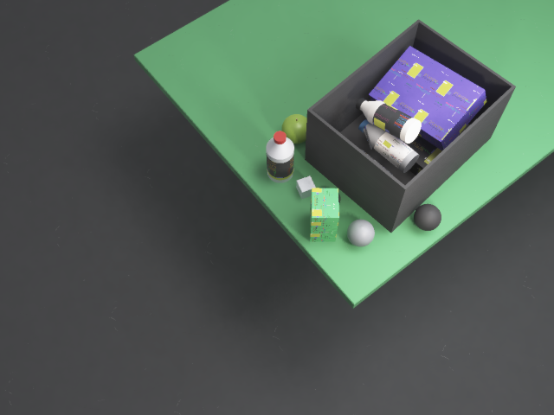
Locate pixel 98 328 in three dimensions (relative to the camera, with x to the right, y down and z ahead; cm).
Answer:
(-59.3, 40.1, 217.8)

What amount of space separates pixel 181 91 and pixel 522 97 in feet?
3.102

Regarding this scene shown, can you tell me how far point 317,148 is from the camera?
1.623 m

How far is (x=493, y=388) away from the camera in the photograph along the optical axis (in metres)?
2.070

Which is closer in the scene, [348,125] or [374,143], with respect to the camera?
[374,143]

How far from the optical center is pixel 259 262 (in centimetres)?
228.1

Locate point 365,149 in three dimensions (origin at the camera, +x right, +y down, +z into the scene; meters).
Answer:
(0.235, -0.154, 1.734)

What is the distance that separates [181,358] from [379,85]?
42.79 inches

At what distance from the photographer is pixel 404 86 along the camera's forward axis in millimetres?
1636

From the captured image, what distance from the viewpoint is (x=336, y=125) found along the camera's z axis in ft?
5.601

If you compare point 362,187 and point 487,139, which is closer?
point 362,187

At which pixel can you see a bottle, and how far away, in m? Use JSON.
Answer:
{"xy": [390, 147], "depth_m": 1.552}

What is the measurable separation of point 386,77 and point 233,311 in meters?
0.964

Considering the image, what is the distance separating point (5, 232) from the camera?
2348mm

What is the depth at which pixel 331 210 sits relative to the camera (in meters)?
1.505

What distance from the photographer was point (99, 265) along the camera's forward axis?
228.2 cm

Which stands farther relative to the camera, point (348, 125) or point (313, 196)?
point (348, 125)

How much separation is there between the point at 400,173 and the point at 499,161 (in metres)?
0.264
